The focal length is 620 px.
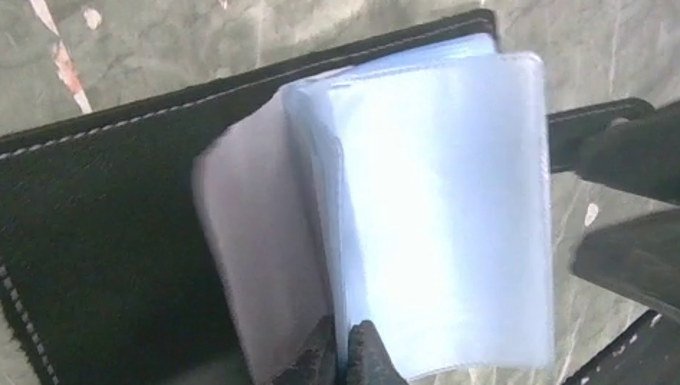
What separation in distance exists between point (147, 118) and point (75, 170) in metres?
0.020

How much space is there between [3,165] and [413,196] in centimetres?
9.4

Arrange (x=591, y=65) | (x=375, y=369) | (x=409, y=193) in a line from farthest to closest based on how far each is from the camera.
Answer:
(x=591, y=65), (x=409, y=193), (x=375, y=369)

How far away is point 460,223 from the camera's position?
165mm

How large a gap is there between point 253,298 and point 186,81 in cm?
5.8

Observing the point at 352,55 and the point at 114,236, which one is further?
the point at 352,55

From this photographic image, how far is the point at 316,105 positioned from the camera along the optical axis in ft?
0.514

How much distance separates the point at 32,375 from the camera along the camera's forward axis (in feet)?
0.476

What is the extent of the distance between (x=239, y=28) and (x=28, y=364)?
95 mm

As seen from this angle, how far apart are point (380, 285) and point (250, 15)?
76 mm

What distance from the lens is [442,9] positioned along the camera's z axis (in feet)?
0.639

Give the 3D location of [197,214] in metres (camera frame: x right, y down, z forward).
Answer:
(-0.036, 0.006, 0.161)

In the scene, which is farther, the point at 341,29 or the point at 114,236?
the point at 341,29

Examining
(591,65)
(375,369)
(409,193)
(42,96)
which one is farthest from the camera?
(591,65)

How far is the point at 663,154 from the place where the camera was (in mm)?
190

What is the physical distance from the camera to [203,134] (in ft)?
0.520

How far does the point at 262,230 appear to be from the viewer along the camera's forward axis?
164 millimetres

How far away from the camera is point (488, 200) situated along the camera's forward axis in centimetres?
16.5

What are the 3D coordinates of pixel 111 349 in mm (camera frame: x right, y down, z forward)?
(-57, 39, 154)

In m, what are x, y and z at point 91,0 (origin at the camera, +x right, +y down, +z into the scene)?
(-0.053, -0.041, 0.141)

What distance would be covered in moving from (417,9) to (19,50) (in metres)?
0.108

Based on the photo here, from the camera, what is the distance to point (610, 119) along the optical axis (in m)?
0.253

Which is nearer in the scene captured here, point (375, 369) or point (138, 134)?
point (375, 369)
